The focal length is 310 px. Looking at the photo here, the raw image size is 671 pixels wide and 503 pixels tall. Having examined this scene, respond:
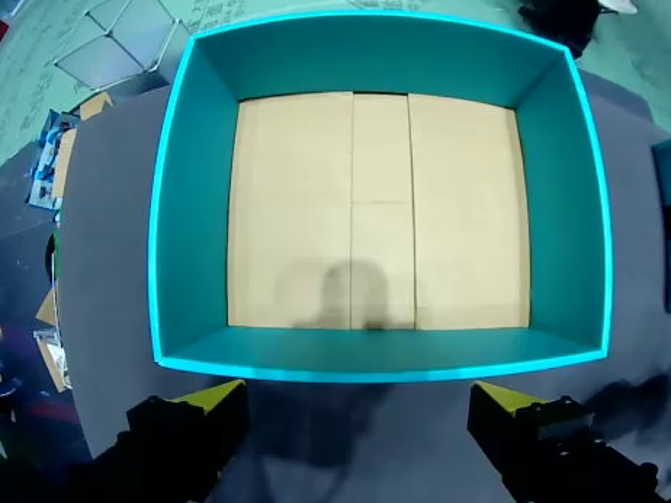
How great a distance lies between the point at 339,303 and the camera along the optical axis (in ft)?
1.063

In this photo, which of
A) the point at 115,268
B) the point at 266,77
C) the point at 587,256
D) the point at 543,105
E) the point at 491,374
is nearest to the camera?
the point at 491,374

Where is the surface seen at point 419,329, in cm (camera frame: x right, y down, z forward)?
(8.9, 8.3, 31.5)

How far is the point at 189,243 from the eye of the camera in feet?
0.845

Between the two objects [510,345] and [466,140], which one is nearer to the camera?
[510,345]

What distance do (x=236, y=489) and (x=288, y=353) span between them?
0.296 m

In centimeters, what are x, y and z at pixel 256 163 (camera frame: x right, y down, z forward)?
(-9.4, -10.3, 34.3)

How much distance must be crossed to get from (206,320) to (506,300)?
0.323 metres

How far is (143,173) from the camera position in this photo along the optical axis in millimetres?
370

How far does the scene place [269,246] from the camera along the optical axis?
33.5cm

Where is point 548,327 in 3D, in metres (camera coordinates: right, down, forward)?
(0.223, 0.078, 0.261)

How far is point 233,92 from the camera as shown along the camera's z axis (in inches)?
12.82

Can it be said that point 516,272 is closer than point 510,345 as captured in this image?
No

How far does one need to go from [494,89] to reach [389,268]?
0.814ft

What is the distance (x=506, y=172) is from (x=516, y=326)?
184 millimetres

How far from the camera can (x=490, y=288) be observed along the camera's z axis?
310 mm

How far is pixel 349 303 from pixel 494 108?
0.301 meters

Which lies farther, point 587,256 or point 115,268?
point 115,268

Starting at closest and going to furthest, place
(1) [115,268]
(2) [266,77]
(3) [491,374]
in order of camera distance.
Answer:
(3) [491,374], (2) [266,77], (1) [115,268]

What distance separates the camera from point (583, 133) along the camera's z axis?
0.634 feet

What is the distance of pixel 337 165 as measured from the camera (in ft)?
1.097

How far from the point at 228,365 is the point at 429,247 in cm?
23.0

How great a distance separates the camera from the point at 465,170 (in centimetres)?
32.1
